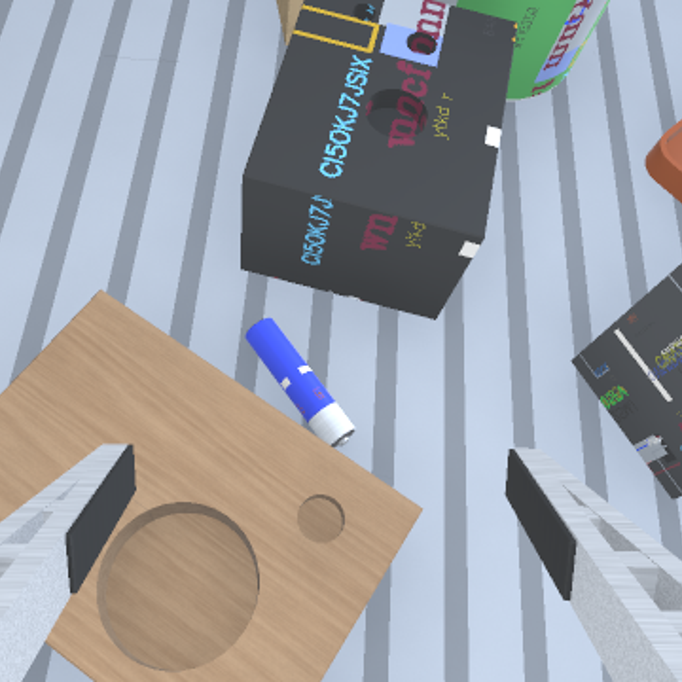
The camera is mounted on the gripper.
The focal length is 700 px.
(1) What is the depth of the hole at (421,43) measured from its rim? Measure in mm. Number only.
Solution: 7
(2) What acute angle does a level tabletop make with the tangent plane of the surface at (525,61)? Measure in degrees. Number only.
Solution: 90
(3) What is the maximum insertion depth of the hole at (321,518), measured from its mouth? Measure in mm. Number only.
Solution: 5
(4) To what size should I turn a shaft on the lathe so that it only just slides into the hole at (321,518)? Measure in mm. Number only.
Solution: 12
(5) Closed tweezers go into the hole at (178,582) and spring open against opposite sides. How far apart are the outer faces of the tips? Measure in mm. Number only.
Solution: 39
